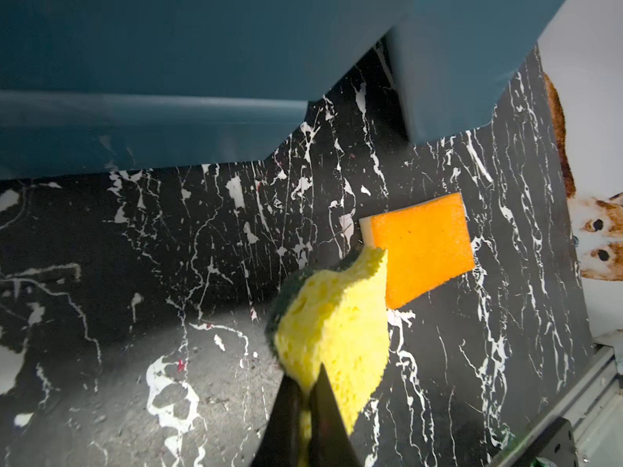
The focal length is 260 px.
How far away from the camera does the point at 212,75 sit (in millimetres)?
81

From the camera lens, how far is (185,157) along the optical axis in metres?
0.14

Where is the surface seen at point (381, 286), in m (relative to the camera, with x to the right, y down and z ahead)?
(0.029, 0.021, 0.111)

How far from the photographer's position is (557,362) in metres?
0.36

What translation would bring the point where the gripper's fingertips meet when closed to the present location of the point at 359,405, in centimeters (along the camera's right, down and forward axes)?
(2.0, 1.0, 0.1)

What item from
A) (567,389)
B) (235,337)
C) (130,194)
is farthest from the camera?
(567,389)

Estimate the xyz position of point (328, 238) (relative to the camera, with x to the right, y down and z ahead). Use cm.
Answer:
(1.3, 0.4, 20.4)

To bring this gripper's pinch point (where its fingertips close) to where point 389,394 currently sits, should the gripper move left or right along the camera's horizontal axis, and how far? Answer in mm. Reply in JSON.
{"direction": "right", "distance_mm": 68}

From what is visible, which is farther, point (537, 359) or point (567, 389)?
point (567, 389)

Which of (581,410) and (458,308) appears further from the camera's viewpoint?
(581,410)

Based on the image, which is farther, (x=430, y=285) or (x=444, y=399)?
(x=444, y=399)

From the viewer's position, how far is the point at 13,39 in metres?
0.06

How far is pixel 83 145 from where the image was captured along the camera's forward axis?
0.330 ft

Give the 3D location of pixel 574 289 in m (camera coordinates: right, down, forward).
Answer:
(0.393, 0.078, 0.401)

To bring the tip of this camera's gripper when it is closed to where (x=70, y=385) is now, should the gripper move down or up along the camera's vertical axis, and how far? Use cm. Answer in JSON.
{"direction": "down", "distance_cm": 2.2}

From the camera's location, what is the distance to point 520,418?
0.31 metres

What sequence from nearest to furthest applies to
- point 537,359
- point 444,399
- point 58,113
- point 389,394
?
point 58,113 < point 389,394 < point 444,399 < point 537,359

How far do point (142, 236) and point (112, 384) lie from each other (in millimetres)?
74

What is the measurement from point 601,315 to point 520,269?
27.5cm

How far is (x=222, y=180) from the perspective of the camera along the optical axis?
0.552ft

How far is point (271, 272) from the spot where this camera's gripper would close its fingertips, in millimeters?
91

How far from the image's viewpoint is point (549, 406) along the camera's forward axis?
342 millimetres

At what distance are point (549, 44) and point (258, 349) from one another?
660 millimetres

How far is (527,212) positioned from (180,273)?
421 millimetres

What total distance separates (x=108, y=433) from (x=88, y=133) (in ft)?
0.45

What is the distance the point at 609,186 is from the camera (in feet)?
1.41

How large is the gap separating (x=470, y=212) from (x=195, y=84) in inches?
11.86
